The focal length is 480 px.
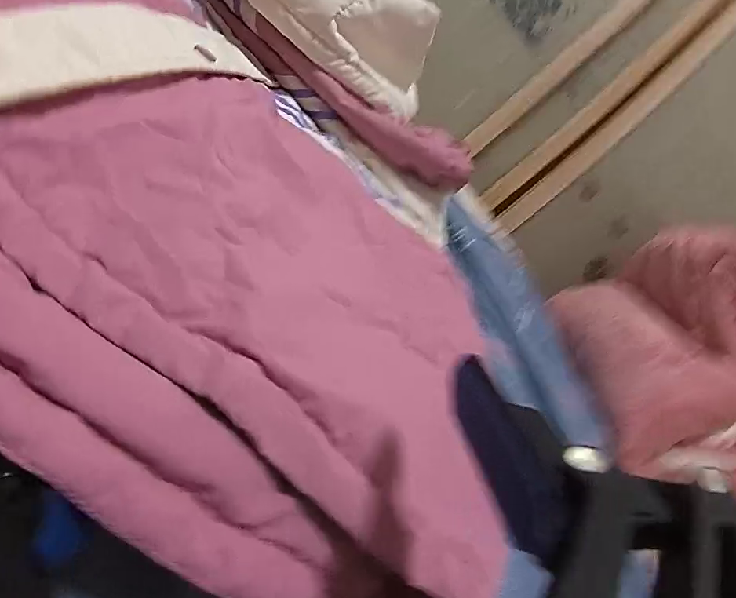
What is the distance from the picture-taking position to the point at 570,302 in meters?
1.041

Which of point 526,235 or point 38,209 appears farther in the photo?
point 526,235

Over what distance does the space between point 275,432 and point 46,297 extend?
66mm

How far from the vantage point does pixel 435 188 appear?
407 mm

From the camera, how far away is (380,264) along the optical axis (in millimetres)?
246

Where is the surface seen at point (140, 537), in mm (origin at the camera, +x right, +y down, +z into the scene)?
(-46, 52, 86)

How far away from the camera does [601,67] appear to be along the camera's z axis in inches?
42.15

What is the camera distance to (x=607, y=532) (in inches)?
2.42

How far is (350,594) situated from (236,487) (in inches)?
1.70

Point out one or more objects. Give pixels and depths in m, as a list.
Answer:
- fuzzy pink garment [691, 352]: 0.749 m
- jacket [71, 196]: 0.118 m

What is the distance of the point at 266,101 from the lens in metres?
0.278

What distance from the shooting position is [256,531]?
0.347ft

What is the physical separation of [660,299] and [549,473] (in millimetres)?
982

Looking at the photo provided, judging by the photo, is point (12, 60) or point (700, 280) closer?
point (12, 60)

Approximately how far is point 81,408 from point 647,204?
140.2 cm

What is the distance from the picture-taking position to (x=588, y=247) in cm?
124.7

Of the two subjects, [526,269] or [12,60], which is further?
[526,269]

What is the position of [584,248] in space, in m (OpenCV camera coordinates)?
(0.606, -0.123, 1.249)
